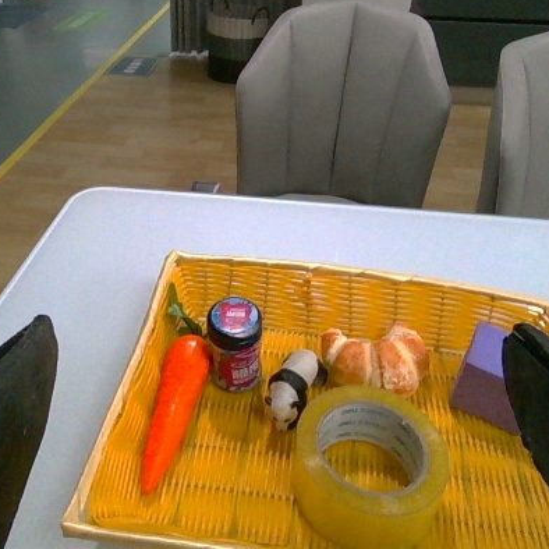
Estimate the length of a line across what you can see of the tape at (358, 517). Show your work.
Physical span: about 10.8 cm
Edges: (293, 467), (447, 467)
Span in the image = 447 - 293 = 154 px
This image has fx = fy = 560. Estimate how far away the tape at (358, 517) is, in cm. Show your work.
Depth = focal length * physical span / span in the image = 560 * 10.8 / 154 = 39.3 cm
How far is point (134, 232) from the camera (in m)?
0.766
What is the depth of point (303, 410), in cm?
46.7
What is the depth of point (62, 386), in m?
0.524
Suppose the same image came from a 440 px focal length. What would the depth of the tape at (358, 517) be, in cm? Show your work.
Depth = focal length * physical span / span in the image = 440 * 10.8 / 154 = 30.9 cm
